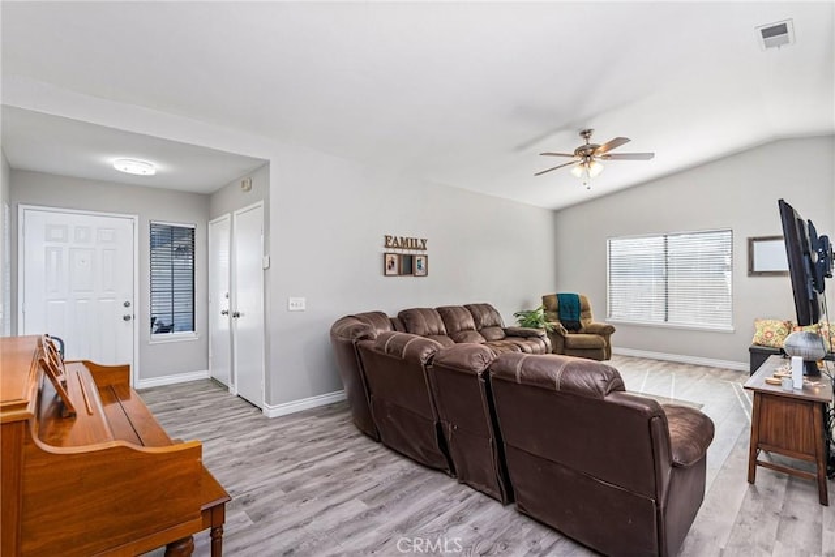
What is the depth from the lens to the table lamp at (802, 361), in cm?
268.6
